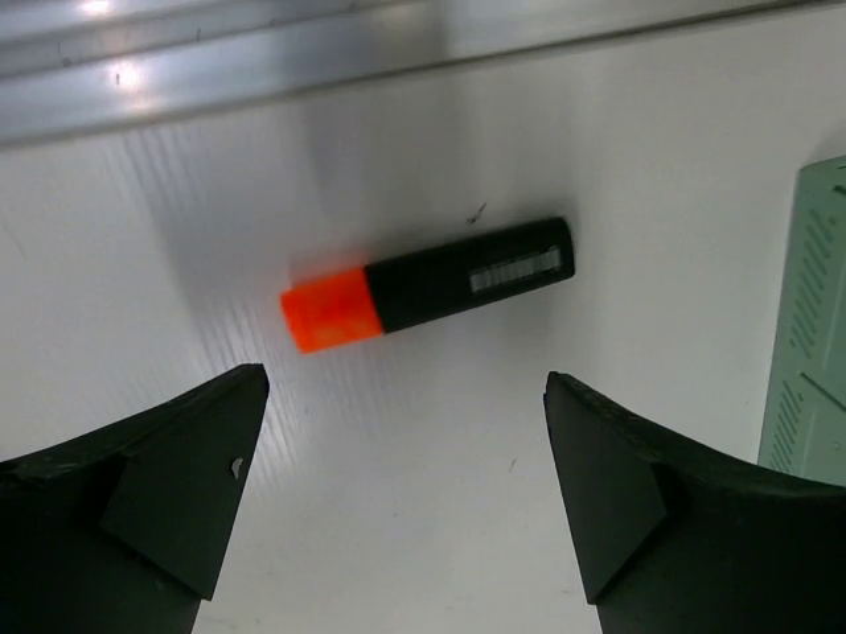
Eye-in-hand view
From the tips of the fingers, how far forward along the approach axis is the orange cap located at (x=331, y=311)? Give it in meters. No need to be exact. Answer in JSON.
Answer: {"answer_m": 0.04}
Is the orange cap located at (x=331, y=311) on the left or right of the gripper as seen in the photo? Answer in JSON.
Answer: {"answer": "left"}
